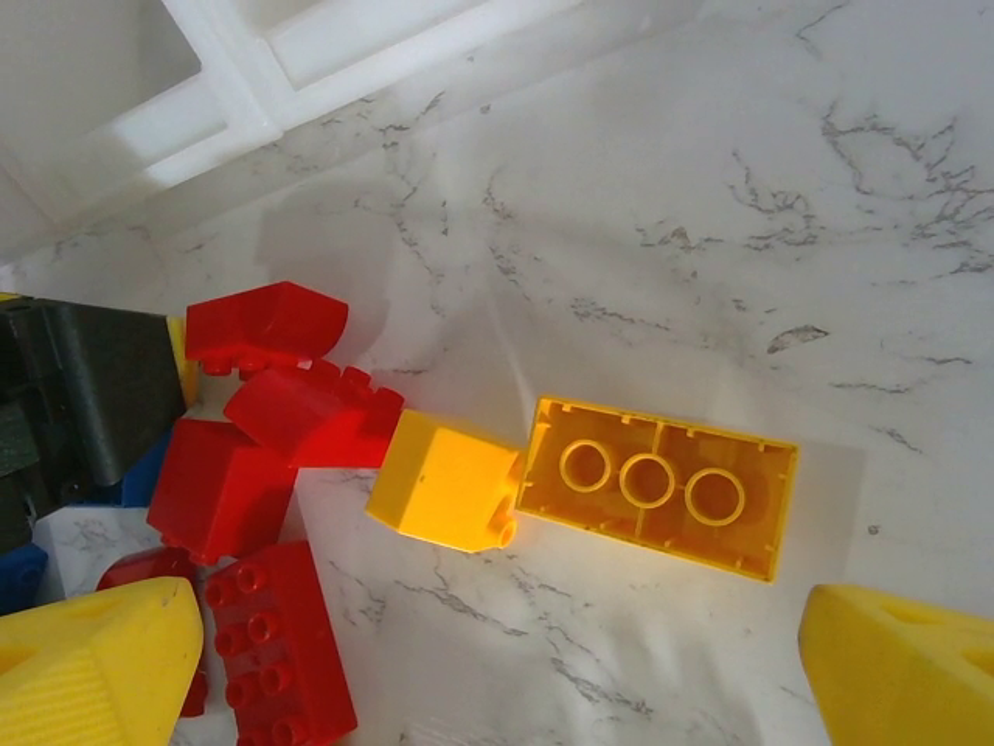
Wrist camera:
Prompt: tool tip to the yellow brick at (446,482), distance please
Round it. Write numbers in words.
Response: eight centimetres

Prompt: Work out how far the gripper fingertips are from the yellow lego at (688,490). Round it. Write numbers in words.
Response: seven centimetres

